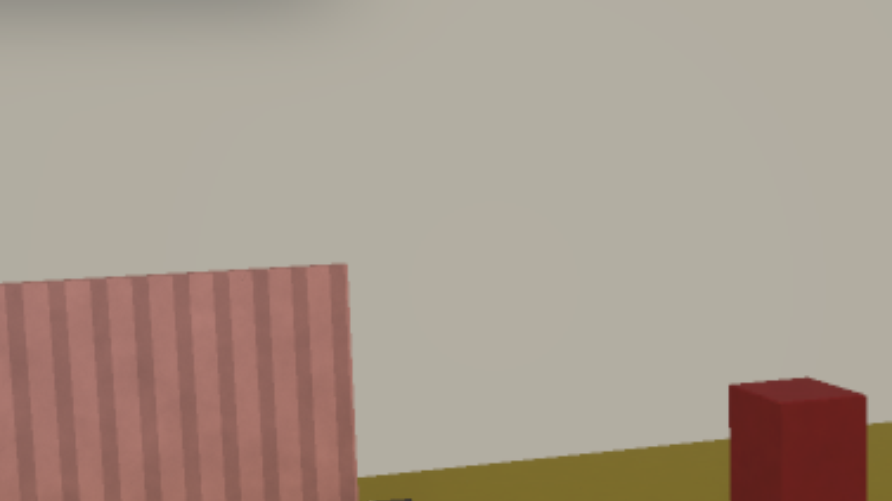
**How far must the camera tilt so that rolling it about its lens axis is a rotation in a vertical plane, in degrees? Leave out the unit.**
4

